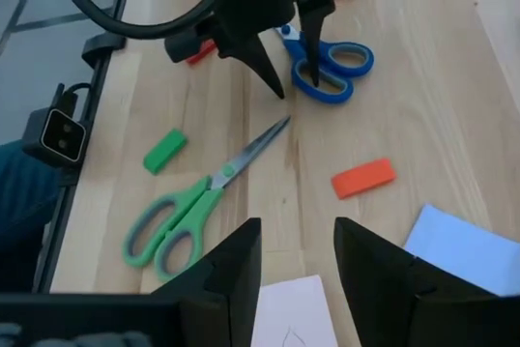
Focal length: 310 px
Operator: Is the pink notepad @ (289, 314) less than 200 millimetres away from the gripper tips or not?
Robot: yes
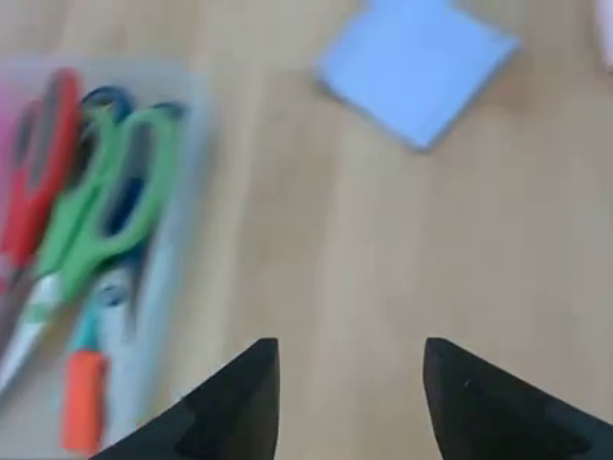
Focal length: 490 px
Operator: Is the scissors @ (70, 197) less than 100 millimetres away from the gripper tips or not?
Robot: no
